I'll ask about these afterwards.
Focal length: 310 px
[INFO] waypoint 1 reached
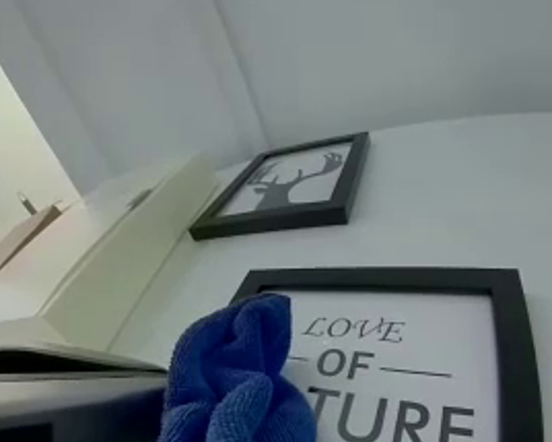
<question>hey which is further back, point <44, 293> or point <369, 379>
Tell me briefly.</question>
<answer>Probably point <44, 293>.</answer>
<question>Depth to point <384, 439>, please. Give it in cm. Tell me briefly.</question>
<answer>Maybe 9.1 centimetres.</answer>
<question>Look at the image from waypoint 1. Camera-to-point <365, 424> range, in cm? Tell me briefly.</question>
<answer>The camera is 9.8 centimetres from point <365, 424>.</answer>
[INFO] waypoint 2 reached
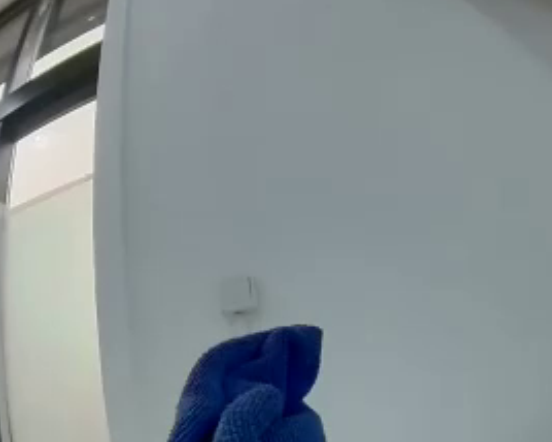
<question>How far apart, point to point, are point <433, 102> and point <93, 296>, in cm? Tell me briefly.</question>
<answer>My estimate is 131.1 centimetres.</answer>
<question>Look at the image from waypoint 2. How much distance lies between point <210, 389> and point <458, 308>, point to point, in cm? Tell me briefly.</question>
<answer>approx 68.4 centimetres</answer>
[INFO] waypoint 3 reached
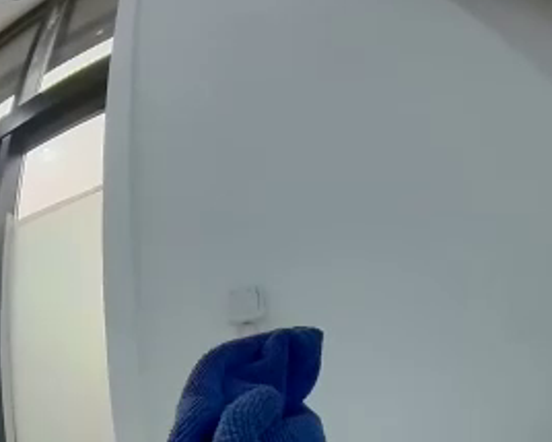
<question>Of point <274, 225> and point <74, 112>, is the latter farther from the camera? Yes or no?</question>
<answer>yes</answer>
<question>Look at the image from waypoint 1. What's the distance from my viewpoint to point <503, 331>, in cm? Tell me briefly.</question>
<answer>11.1 centimetres from the camera.</answer>
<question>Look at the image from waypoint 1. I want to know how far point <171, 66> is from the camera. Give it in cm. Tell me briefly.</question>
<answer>I'd say 48.8 centimetres.</answer>
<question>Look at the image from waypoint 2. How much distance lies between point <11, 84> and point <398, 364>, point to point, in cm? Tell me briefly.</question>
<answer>I get 247.2 centimetres.</answer>
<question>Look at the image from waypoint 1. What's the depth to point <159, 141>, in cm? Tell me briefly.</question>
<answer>About 54.5 centimetres.</answer>
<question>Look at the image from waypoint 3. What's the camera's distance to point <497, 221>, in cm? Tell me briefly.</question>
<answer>Point <497, 221> sits about 69.4 centimetres away.</answer>
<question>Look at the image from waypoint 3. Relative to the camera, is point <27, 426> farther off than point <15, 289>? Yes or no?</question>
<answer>no</answer>
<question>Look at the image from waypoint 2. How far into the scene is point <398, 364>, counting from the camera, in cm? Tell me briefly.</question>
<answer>It's about 58.5 centimetres away.</answer>
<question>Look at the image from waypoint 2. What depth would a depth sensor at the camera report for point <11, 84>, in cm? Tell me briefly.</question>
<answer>That's 160.1 centimetres.</answer>
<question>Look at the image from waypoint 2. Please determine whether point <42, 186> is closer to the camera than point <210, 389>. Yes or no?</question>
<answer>no</answer>
